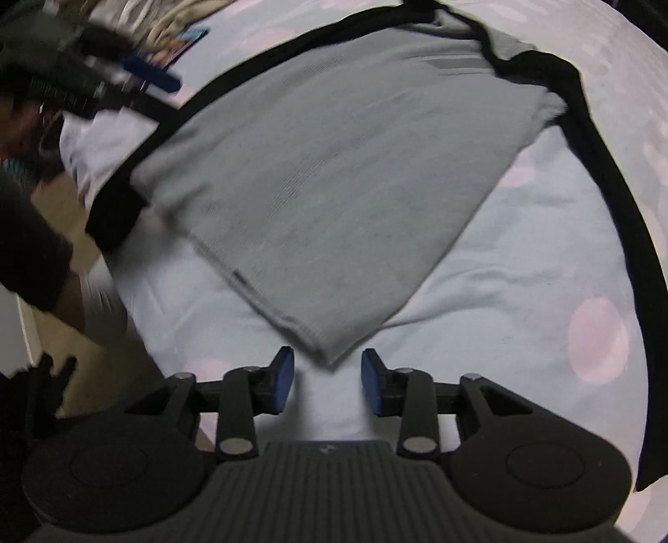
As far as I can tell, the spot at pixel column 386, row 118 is 25 cm from the camera.
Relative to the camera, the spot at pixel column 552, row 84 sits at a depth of 23 cm.
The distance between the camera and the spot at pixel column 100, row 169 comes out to 28 cm.
